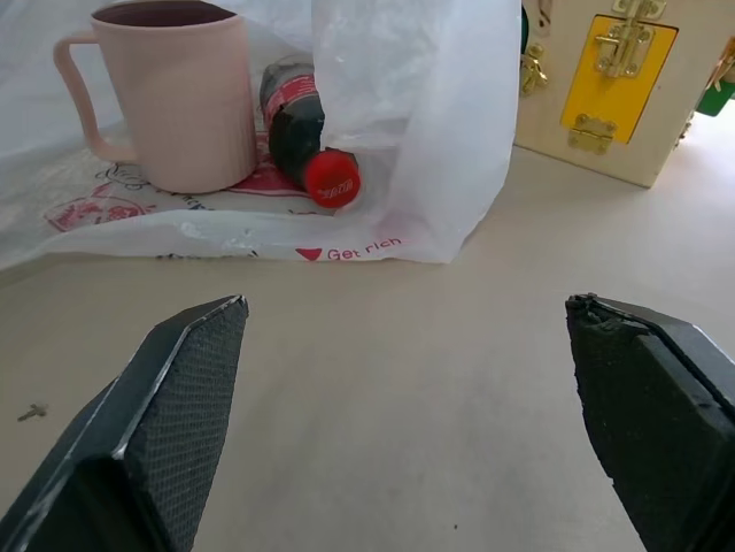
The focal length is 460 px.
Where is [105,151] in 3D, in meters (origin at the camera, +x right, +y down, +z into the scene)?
(-0.152, -0.075, 0.264)

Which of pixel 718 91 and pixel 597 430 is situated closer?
pixel 597 430

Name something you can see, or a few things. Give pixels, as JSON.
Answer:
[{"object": "red-capped bottle", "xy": [308, 144]}]

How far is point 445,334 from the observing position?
0.597 feet

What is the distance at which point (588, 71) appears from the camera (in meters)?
0.284

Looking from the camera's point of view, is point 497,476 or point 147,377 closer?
point 147,377

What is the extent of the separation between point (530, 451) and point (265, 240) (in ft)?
0.464

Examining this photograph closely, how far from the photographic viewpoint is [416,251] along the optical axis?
8.58 inches

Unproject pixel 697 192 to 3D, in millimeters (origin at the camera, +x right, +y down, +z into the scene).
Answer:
(223, -57, 299)

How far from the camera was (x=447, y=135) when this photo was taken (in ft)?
0.595

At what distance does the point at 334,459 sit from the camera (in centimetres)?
13.8

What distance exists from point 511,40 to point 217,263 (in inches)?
6.04

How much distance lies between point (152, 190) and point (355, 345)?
163 mm

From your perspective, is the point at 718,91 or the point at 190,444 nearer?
the point at 190,444

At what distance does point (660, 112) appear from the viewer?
0.273 m

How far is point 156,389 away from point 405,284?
150 mm

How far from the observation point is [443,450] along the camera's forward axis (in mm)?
143

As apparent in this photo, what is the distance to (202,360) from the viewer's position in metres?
0.076
